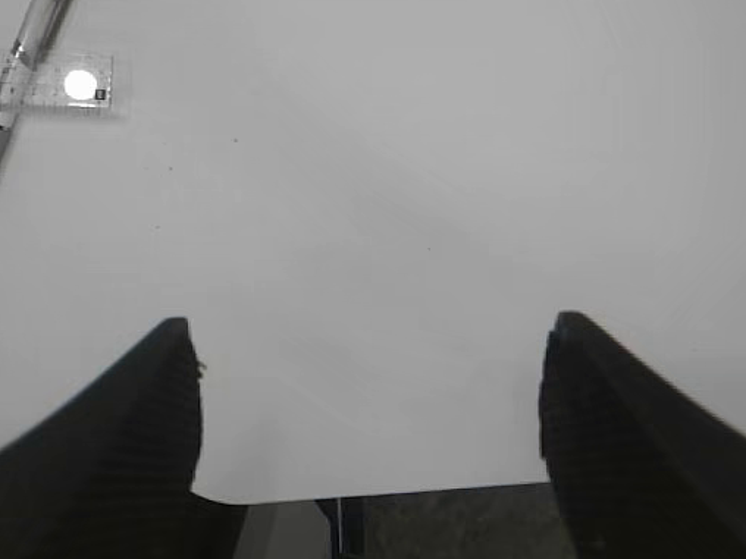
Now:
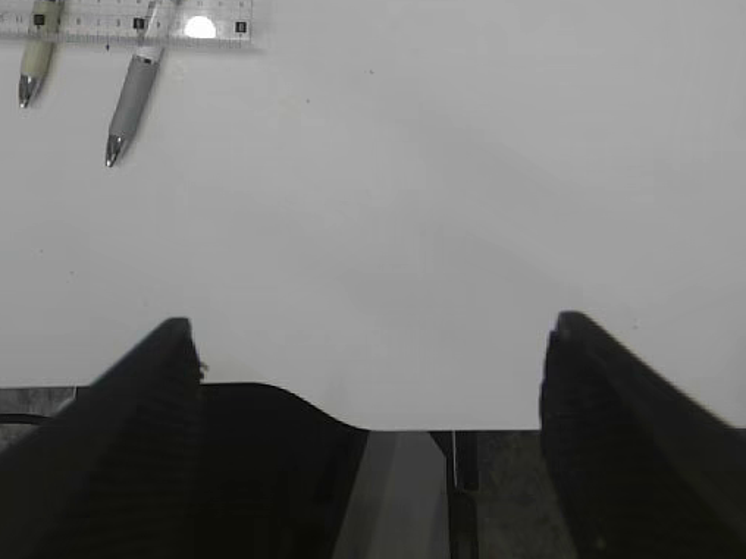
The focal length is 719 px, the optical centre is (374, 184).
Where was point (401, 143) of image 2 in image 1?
[265, 208]
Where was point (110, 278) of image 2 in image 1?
out of view
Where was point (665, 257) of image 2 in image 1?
[515, 314]
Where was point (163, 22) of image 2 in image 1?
[18, 88]
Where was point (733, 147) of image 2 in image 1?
[570, 210]
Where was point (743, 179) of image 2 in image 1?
[580, 240]
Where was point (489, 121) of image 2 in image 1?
[351, 187]
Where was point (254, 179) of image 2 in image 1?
[114, 247]
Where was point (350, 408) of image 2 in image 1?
[213, 481]
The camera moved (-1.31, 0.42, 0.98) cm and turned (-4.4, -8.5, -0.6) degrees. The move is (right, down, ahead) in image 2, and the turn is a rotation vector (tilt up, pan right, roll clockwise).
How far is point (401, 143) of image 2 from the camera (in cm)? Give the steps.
Same point in image 1: (265, 208)
Lens distortion: small
With the camera's turn undone = (265, 208) rotated by (4.4, 8.5, 0.6) degrees = (373, 152)
Parallax in x = 373 − 401 = -28 px
Pixels from centre = 373 − 374 = -1 px
Depth = (focal length × move right − pixels from centre × move ahead) / parallax = (719 × (-1.31) − (-1) × 0.98) / (-28) = (-941.89 − (-0.98)) / (-28) = -940.91 / (-28) = 33.6 cm
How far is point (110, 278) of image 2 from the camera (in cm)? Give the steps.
Same point in image 1: out of view, so can't triangulate
Estimated depth ≈ 36.3 cm
